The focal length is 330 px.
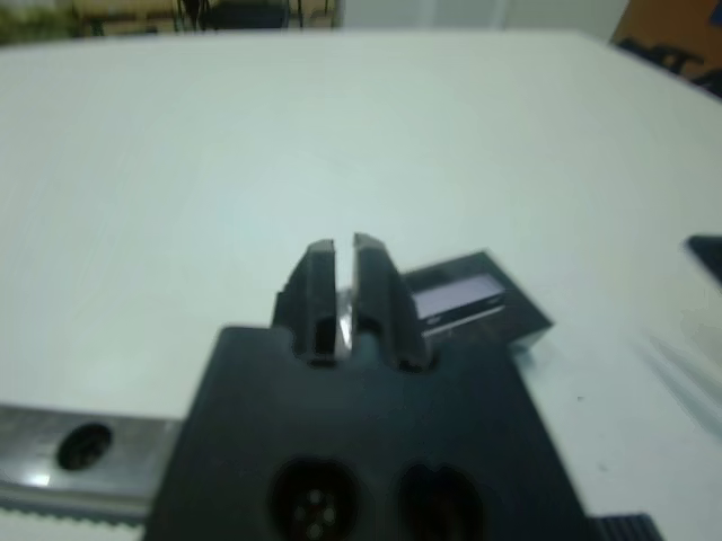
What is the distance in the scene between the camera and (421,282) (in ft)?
0.578

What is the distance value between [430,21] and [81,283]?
2.035 meters

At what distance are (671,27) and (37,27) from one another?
2.718m

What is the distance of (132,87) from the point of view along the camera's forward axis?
0.358m

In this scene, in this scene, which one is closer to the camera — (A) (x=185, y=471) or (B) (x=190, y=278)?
(A) (x=185, y=471)

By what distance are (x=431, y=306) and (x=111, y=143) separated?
0.299 meters

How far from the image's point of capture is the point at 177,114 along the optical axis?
32.6 centimetres

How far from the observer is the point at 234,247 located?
0.702ft

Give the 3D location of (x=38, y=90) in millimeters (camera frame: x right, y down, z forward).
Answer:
(-321, -193, 343)

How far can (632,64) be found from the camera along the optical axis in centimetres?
56.1

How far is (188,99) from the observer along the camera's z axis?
349 millimetres

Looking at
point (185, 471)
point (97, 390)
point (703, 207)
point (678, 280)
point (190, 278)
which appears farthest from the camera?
point (703, 207)

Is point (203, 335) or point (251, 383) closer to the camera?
point (251, 383)

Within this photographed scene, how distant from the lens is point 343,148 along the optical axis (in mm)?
306

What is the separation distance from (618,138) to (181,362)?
0.476 meters

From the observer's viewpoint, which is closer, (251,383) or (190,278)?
(251,383)

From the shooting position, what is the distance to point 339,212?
24.5 cm

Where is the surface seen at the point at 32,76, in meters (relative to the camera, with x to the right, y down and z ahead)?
(-0.351, -0.223, 0.364)

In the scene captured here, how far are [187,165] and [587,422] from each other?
311mm

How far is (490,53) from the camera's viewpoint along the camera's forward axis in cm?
52.4

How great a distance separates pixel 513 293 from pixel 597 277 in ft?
0.297

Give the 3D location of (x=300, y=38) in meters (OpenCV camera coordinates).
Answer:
(-0.062, -0.358, 0.509)

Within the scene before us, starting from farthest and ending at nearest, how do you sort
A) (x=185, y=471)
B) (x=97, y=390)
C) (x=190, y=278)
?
(x=190, y=278) → (x=97, y=390) → (x=185, y=471)
